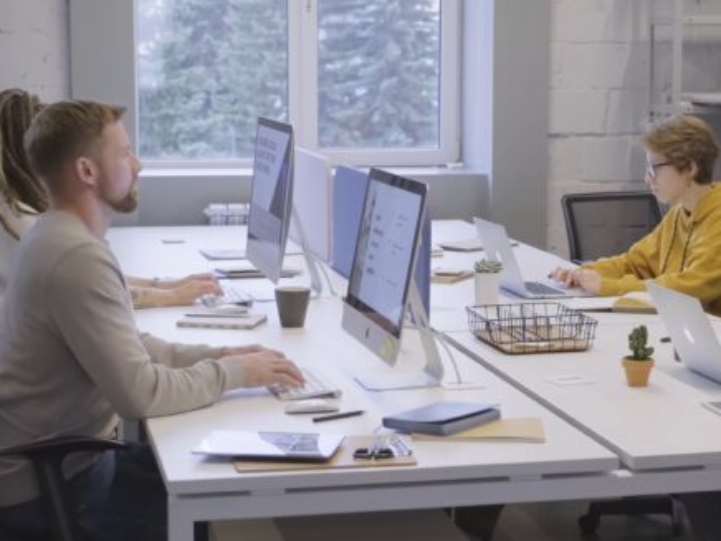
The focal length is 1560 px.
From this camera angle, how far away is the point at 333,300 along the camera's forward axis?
410 cm

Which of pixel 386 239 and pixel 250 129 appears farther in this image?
pixel 250 129

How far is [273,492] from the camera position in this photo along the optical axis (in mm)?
2380

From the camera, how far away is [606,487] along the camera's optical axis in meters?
2.47

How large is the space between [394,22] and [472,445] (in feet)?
13.2

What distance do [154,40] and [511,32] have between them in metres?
1.39

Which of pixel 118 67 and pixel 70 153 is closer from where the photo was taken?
pixel 70 153

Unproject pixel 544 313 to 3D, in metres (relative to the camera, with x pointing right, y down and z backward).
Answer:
(0.44, 0.10, -3.69)

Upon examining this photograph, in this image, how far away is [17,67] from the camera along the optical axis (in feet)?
18.5

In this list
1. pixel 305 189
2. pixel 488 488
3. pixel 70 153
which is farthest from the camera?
pixel 305 189

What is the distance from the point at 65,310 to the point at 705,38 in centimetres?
412

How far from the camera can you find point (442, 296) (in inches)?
163

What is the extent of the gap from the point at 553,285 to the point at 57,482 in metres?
1.92

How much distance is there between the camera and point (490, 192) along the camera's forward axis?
20.1 ft

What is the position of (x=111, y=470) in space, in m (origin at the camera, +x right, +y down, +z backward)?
(-0.45, 0.37, -2.88)

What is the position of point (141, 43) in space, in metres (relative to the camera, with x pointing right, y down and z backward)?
(-0.85, -0.88, -6.13)

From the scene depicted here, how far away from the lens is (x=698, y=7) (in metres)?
6.20

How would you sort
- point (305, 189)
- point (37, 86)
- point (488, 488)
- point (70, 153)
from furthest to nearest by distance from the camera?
point (37, 86) > point (305, 189) > point (70, 153) > point (488, 488)

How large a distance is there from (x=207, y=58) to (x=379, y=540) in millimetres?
3947

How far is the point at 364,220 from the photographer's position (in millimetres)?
3176

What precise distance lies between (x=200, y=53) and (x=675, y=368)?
11.3 feet

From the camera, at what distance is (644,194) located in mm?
5197

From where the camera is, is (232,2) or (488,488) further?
(232,2)
